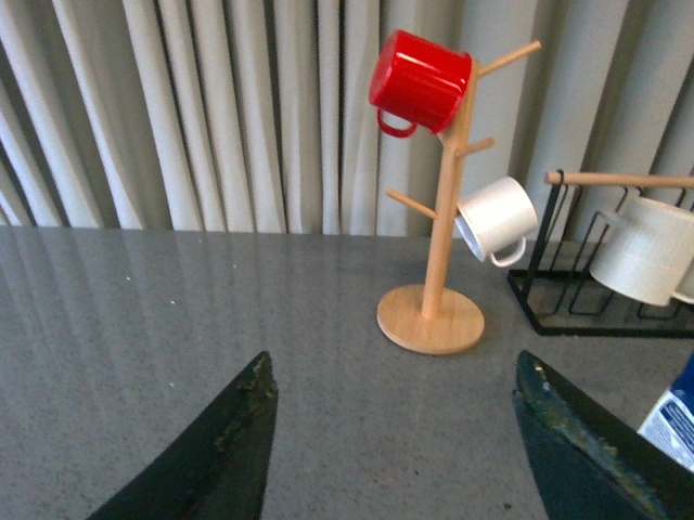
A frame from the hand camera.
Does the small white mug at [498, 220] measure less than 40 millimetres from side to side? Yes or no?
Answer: No.
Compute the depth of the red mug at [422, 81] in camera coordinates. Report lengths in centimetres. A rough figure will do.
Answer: 36 centimetres.
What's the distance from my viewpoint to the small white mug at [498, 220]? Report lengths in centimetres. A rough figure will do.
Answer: 44 centimetres.
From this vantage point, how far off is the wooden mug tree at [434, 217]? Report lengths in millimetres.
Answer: 451 millimetres.
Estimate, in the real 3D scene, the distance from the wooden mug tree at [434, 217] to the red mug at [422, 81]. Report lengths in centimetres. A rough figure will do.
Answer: 14 centimetres.
